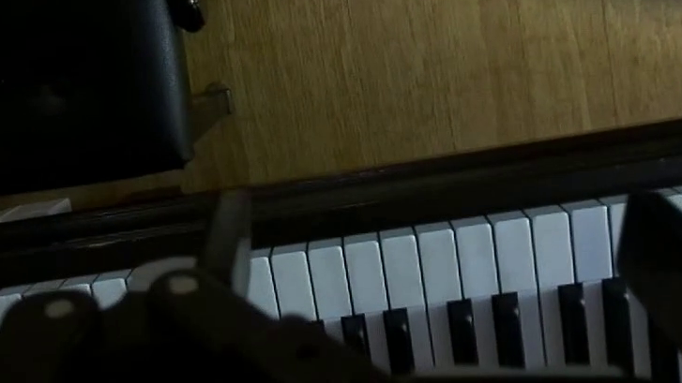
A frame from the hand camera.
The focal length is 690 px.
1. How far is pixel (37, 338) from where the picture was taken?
9.9 cm
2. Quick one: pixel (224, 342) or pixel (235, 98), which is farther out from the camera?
Pixel (235, 98)
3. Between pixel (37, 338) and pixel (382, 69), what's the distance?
108.8 cm
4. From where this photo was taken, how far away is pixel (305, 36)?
114.3 cm
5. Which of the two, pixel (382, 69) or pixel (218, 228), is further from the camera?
Pixel (382, 69)
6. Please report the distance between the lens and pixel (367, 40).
114.4 cm
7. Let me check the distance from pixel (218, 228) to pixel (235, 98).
105.8 cm
